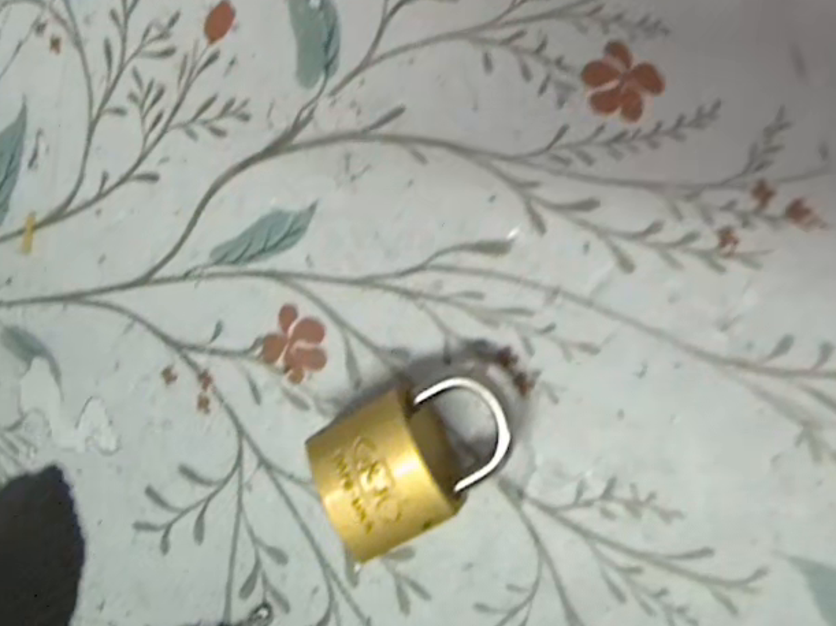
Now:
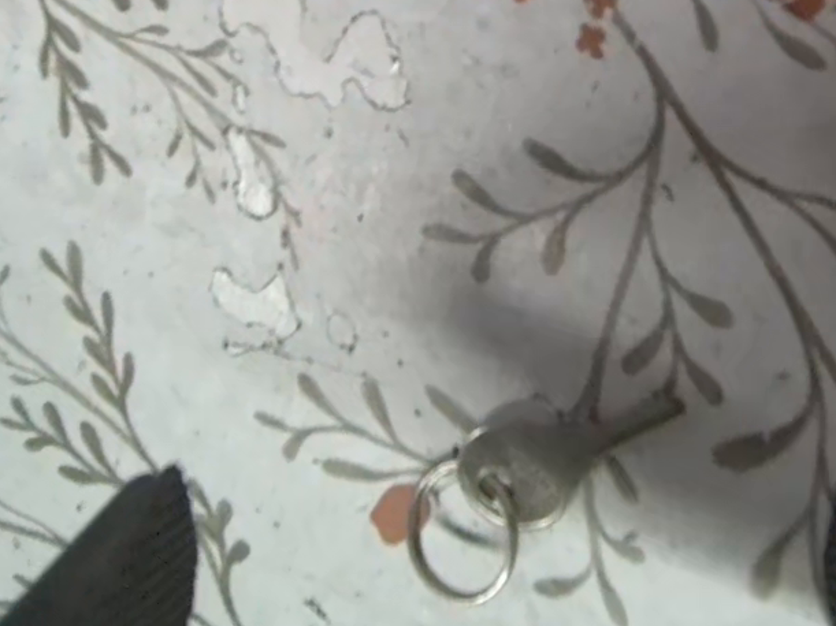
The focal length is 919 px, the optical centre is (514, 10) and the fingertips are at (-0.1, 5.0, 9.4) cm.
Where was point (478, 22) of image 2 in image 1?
[149, 398]
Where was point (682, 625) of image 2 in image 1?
out of view
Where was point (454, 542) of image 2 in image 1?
out of view
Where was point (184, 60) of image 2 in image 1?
[0, 434]
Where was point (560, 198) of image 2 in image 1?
[198, 497]
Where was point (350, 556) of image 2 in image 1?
out of view
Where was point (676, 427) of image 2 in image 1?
out of view
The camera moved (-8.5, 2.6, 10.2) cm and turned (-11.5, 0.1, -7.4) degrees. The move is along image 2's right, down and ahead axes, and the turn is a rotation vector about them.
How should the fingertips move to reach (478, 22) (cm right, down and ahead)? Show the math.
Same point in image 1: (149, 398)
Lens distortion: small
Corrected for the turn = (149, 398) rotated by (11.5, -0.1, 7.4) degrees = (135, 149)
Parallax in x = 135 - 478 = -343 px
Pixels from centre = 135 - 514 = -379 px
Depth = (focal length * move right - pixels from centre * move ahead) / parallax = (919 * (-8.5) - (-379) * 10.2) / (-343) = (-7811.5 - (-3865.8)) / (-343) = -3945.7 / (-343) = 11.5 cm
Right of the camera = (x - centre x) * depth / focal length = (478 - 514) * 11.5 / 919 = -0.5 cm
Down from the camera = (y - centre y) * depth / focal length = (22 - 10) * 11.5 / 919 = 0.2 cm
From the fingertips = (right, down, depth) - fingertips = (-0.5, 0.2, 11.5) - (-0.1, 5.0, 9.4) = (-0.4, -4.8, 2.1) cm
Between the fingers? no
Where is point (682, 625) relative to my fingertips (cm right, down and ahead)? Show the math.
Same point in image 1: out of view, so can't triangulate
Estimated depth ~ 11.6 cm
Right of the camera ~ 2.1 cm
Down from the camera ~ 7.3 cm
From the fingertips = (right, down, depth) - fingertips = (2.1, 7.3, 11.6) - (-0.1, 5.0, 9.4) = (2.2, 2.3, 2.2) cm
Between the fingers? no
